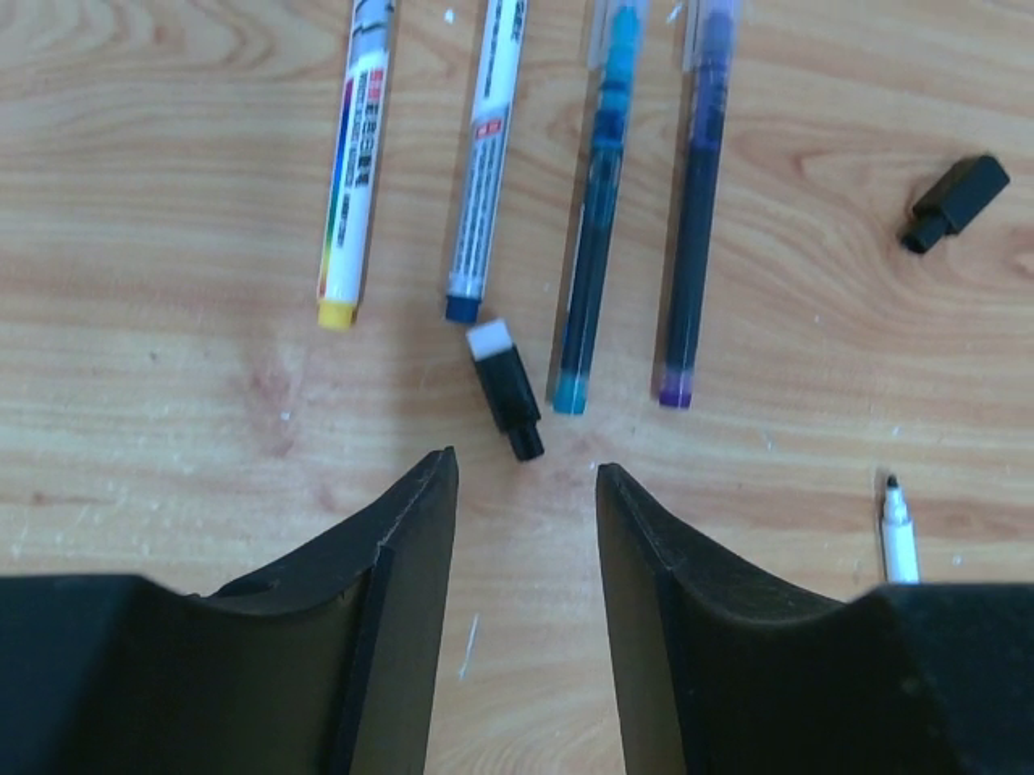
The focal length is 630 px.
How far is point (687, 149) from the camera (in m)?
0.184
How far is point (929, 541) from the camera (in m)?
0.219
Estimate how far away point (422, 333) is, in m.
0.182
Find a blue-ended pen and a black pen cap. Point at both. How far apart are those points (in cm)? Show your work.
Blue-ended pen: at (579, 335), depth: about 18.1 cm
Black pen cap: at (496, 359), depth: about 17.5 cm
Difference across the image: about 2.4 cm
Depth difference = 18.1 - 17.5 = 0.6 cm
Straight-line distance = sqrt(difference across the image^2 + depth difference^2) = sqrt(2.4^2 + 0.6^2) = 2.5 cm
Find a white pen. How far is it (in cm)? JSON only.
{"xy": [895, 525], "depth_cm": 20.8}
